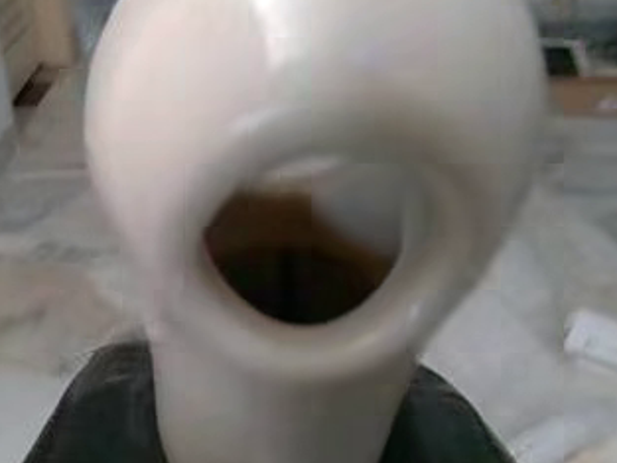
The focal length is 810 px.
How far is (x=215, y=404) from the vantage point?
0.063 metres

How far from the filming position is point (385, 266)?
6.6 centimetres

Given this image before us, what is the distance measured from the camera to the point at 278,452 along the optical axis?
6.5 centimetres

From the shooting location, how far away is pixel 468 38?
6.8 centimetres

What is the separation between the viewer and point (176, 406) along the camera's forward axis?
2.55 inches

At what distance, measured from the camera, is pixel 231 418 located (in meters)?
0.064
